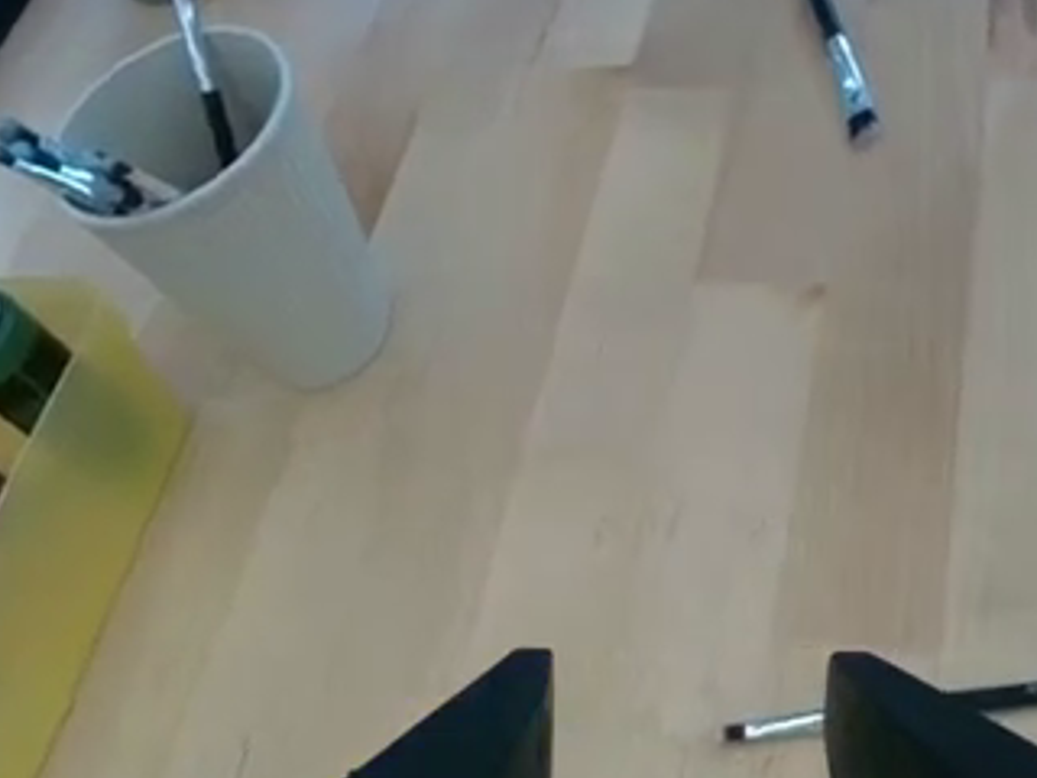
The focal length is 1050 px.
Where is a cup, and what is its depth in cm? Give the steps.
Location: (251, 254)
Edge pixels: (139, 54), (291, 384)
Size in pixels = √((291 − 139)² + (384 − 54)²) = 363 px
Physical size ≈ 11.9 cm
Depth = focal length × physical size ÷ size in pixels = 1050 × 11.9 ÷ 363 = 34.4 cm
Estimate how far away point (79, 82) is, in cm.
54.6
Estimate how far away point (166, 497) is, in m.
0.395
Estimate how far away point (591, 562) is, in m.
0.335
